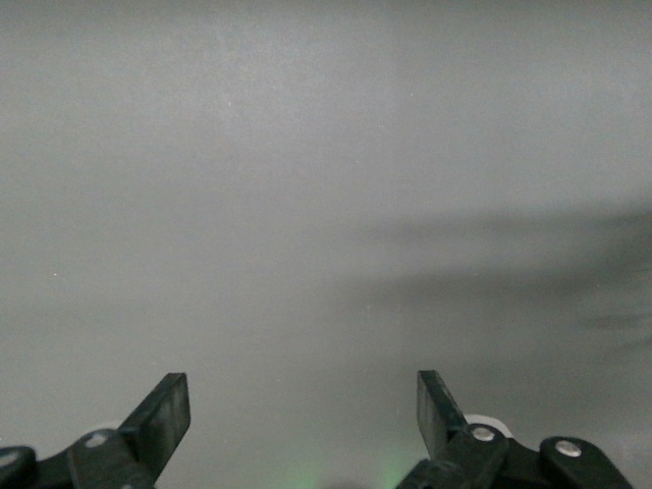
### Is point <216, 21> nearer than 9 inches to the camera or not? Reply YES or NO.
NO

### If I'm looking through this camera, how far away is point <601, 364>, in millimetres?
approximately 585 millimetres

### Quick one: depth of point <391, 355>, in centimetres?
approximately 59.1 centimetres

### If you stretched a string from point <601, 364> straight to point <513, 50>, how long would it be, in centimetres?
approximately 46.6 centimetres

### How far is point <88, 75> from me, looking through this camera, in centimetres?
approximately 49.6 centimetres

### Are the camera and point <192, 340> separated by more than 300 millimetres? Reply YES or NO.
YES

